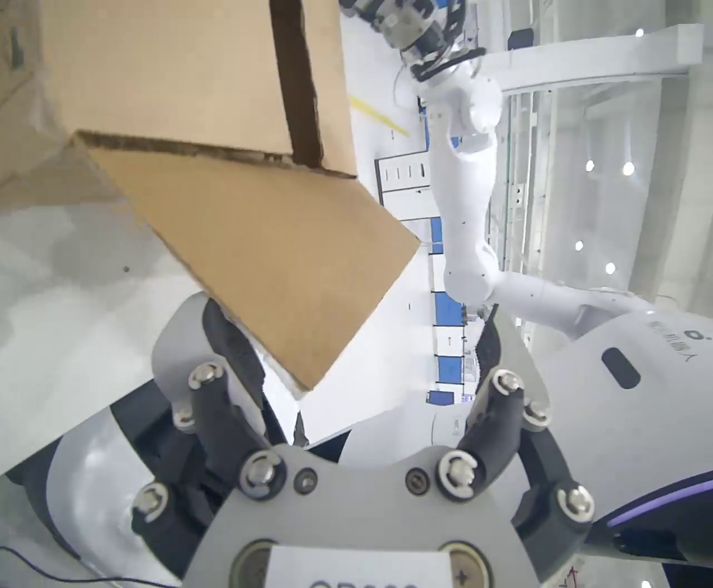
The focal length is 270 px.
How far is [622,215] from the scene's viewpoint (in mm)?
4400

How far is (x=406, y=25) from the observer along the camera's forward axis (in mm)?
309

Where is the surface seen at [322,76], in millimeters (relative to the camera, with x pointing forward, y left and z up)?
(268, 41, 228)

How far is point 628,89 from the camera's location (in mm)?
3735

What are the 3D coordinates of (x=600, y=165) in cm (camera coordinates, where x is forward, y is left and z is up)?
(460.3, -441.0, 238.3)

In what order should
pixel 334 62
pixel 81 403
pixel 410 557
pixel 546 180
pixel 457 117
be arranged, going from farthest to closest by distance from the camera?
pixel 546 180, pixel 457 117, pixel 334 62, pixel 81 403, pixel 410 557

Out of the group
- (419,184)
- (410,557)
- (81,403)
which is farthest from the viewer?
(419,184)

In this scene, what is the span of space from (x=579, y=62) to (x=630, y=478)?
5.566m

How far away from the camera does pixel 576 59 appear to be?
343.4 centimetres

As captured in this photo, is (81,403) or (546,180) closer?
(81,403)

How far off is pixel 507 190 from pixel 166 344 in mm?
7068

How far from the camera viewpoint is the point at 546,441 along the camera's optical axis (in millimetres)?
76

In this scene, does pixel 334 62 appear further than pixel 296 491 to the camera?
Yes

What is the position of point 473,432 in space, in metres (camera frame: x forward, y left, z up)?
(0.072, -0.031, -0.038)

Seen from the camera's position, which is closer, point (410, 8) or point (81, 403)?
point (81, 403)

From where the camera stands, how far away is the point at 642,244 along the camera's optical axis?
4.168 m

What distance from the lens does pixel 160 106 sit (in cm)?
11.0

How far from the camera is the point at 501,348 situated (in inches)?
3.79

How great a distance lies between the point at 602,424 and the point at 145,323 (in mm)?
474

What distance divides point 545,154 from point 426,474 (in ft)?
23.050

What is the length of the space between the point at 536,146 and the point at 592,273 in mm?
2842

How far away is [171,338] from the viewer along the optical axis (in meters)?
0.084

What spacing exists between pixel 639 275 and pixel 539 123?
3445mm
